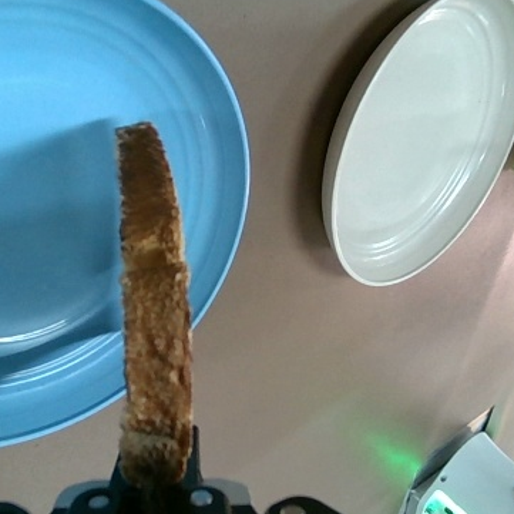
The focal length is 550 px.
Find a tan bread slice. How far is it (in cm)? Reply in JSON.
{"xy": [157, 425], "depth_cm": 12.4}
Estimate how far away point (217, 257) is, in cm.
28.5
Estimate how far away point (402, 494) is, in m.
0.752
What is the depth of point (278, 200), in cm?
32.7
